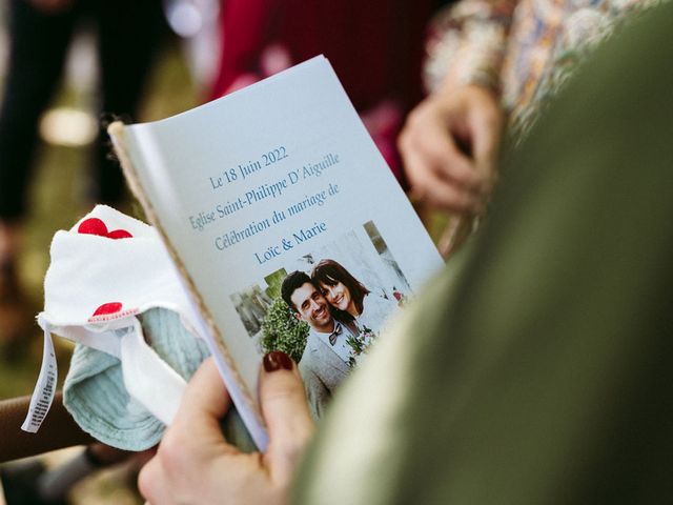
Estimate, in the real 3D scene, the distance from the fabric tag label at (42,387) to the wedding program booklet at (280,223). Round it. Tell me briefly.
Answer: Roughly 19 centimeters in a straight line.
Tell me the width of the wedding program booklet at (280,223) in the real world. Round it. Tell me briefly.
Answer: Around 14 centimeters across.
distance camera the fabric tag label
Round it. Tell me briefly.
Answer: Looks like 74 centimeters.
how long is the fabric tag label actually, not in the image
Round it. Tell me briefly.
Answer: 7 centimeters end to end.
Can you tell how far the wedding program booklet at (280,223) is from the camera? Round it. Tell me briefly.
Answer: Looks like 70 centimeters.
